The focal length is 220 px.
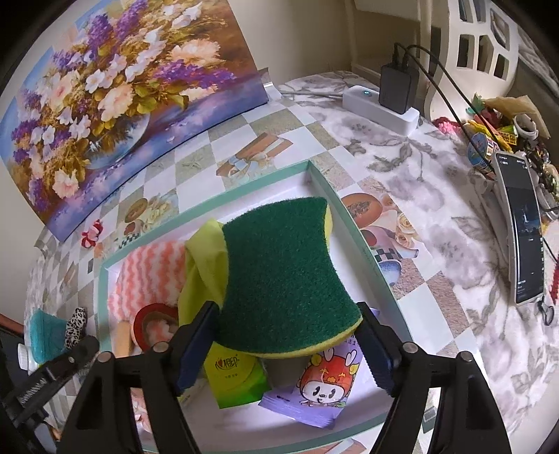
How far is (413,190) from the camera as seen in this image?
197mm

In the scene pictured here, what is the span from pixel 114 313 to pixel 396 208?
334mm

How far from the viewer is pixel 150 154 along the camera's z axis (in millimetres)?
308

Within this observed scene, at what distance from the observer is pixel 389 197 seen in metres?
0.20

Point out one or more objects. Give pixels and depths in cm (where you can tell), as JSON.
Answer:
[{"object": "purple cartoon packet", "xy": [321, 388], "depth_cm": 11.3}, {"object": "power strip", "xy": [381, 108], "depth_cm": 22.8}, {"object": "green-and-yellow sponge", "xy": [283, 276], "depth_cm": 10.7}, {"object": "green packet", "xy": [234, 377], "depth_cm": 13.4}, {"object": "phone", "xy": [524, 227]}]

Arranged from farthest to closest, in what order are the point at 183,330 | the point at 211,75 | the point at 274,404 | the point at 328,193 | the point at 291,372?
the point at 211,75 > the point at 328,193 > the point at 291,372 > the point at 274,404 > the point at 183,330

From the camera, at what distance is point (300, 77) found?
36.2cm

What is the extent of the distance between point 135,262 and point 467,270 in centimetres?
33.1

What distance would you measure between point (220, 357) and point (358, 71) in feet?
1.86

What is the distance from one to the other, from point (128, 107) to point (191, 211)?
10.35 inches

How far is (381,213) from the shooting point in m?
0.19

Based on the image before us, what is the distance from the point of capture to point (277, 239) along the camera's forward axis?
0.404 ft

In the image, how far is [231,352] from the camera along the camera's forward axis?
0.14 m

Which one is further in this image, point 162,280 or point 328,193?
point 328,193

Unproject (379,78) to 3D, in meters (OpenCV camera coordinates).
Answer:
(0.199, -0.347, 0.308)

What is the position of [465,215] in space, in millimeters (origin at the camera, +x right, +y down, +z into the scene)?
(202, -33, 171)

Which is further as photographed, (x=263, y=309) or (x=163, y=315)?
(x=163, y=315)

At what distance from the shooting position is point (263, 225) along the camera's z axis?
5.24 inches
